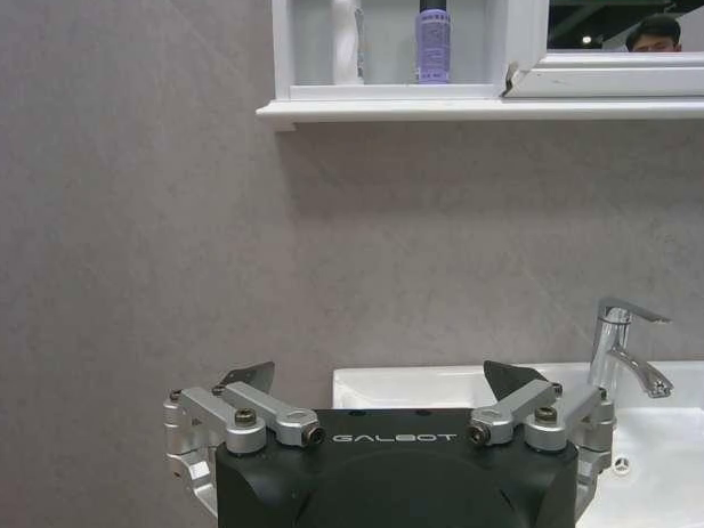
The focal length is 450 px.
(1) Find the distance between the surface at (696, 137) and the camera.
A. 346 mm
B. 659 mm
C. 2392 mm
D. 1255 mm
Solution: B
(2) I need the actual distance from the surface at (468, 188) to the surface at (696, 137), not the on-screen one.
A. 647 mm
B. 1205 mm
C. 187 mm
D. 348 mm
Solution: D
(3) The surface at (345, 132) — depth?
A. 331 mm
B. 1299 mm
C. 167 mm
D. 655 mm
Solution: D
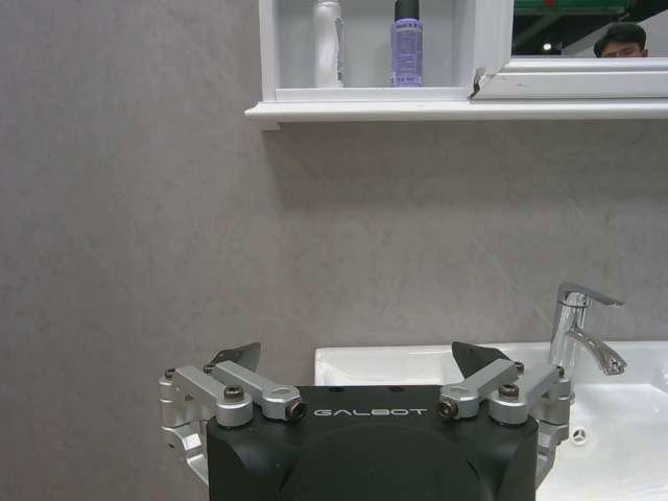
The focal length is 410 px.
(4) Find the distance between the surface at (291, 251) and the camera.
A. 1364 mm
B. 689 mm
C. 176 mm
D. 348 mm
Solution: B
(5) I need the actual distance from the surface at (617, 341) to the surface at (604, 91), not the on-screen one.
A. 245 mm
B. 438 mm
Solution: B
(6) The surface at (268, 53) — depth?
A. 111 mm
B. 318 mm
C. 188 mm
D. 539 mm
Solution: D
